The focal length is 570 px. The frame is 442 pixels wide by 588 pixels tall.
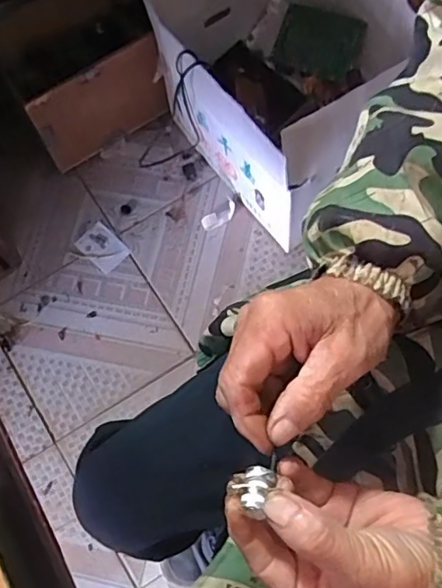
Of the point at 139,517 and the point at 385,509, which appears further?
the point at 139,517

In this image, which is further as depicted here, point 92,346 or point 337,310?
point 92,346

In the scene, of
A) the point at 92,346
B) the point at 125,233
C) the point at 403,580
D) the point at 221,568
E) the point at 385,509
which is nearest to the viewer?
the point at 403,580

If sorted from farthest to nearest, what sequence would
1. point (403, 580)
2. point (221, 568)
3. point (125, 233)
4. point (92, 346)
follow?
point (125, 233) > point (92, 346) > point (221, 568) > point (403, 580)

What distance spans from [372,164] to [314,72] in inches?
33.81

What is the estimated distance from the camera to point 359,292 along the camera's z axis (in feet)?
1.073

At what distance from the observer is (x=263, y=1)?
1239mm

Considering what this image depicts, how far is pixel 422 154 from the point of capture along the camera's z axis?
0.345m

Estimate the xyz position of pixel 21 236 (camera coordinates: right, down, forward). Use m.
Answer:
(-0.426, -0.116, 1.231)

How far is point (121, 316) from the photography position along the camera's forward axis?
1140mm

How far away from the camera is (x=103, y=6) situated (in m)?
1.306

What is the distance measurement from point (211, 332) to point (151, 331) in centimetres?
55.6

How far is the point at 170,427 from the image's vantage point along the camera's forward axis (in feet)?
1.720

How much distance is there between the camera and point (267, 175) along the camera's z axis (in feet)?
3.181

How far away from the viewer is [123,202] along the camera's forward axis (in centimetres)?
126.7

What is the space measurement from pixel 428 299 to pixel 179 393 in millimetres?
278

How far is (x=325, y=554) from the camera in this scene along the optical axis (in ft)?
0.882

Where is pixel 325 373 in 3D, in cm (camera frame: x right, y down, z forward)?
(5.6, 4.4, 30.1)

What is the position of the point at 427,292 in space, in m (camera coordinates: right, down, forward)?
(0.125, 0.000, 0.346)

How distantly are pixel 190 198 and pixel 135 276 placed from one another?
210 mm

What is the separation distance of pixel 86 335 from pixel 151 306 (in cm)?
14.3

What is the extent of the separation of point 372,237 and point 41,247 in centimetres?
100.7

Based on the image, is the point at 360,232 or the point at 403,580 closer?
the point at 403,580
